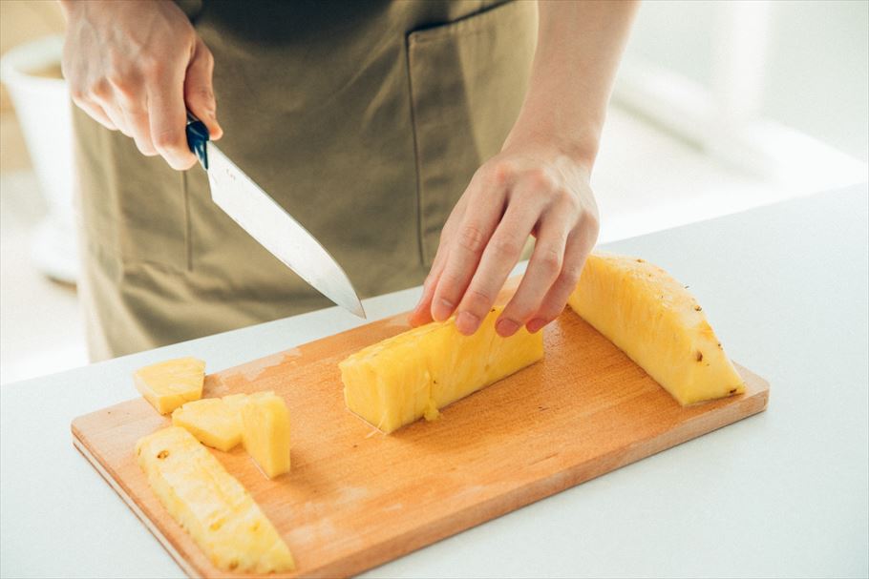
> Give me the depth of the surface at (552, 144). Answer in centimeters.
About 115.6 centimeters.
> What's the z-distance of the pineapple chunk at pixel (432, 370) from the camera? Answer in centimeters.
About 106.4 centimeters.
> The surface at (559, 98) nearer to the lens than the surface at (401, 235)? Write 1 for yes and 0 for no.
1
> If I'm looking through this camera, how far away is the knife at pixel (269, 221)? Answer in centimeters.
About 115.9 centimeters.
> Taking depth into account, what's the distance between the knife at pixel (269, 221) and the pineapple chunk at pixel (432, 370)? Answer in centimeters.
About 18.7 centimeters.
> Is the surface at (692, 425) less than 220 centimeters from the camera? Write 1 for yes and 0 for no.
1
